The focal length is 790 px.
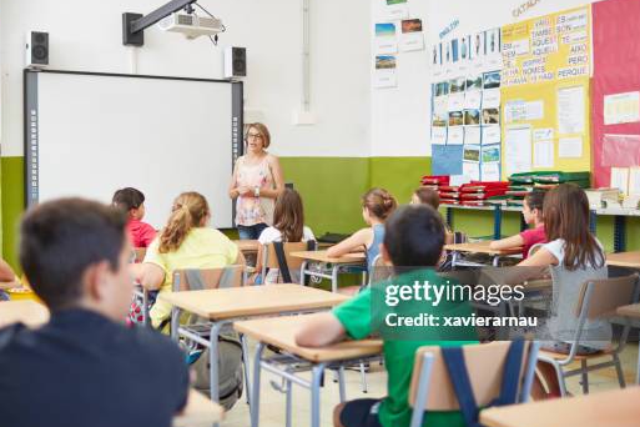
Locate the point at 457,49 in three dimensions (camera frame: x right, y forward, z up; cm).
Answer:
(123, 714, 147)

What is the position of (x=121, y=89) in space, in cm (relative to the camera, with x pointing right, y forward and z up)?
(-168, 667, 105)

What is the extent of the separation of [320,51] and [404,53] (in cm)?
83

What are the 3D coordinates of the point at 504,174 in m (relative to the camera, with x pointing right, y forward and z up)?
(1.57, 6.78, 0.34)

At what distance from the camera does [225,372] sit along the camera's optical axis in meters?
3.69

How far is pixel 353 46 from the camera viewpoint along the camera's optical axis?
795 centimetres

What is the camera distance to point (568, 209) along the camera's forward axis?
11.9 ft

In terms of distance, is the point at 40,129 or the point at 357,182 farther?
the point at 357,182

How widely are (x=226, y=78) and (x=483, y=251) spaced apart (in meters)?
3.08

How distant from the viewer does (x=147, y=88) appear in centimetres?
680

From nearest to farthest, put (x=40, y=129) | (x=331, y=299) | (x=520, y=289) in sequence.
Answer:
(x=331, y=299)
(x=520, y=289)
(x=40, y=129)

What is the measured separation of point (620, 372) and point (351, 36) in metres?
5.05

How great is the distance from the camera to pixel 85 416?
4.38 ft

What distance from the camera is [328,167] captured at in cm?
786

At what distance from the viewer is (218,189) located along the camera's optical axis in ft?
23.7

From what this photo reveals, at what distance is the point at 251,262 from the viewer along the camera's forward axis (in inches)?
236

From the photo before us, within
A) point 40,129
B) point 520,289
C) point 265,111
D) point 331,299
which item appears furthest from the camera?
point 265,111

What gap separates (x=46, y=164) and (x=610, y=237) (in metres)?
4.43

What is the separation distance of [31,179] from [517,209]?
3.83 m

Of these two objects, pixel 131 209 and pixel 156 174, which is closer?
pixel 131 209

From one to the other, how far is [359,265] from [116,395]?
395 cm

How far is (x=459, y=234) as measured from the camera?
6319 mm

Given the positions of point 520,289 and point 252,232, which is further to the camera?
point 252,232
